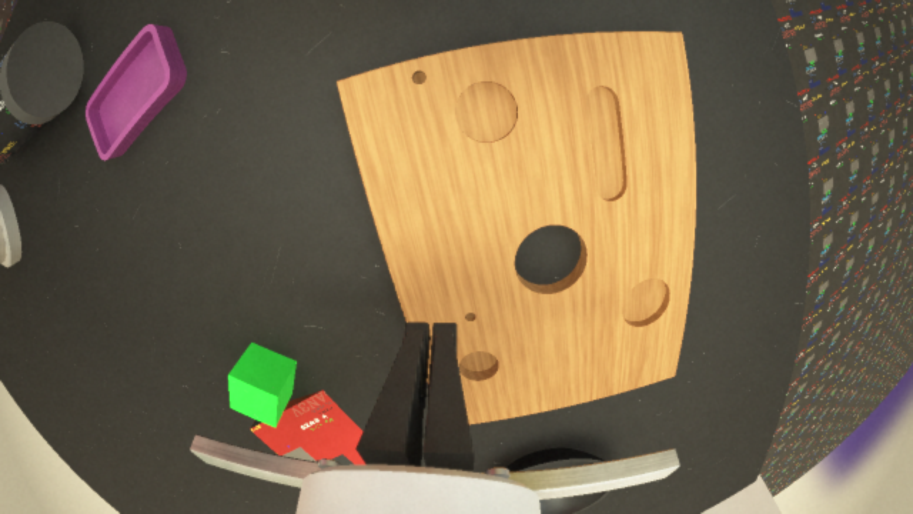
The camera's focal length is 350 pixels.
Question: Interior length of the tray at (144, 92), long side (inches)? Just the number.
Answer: 3

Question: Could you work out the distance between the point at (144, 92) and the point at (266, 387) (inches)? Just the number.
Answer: 7

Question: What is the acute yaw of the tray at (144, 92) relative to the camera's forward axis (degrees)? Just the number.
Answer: 66

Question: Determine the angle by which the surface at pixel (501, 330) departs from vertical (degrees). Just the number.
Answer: 90

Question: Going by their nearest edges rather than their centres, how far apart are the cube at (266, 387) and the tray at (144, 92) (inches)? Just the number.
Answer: 6

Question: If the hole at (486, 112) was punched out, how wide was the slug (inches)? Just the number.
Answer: 1

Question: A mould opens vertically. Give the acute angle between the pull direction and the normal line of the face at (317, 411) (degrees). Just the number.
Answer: 16

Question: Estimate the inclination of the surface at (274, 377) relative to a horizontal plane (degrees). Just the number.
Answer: 90

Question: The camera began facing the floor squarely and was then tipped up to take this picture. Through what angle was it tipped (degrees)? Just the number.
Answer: 24

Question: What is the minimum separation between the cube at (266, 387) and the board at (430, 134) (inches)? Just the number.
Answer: 3

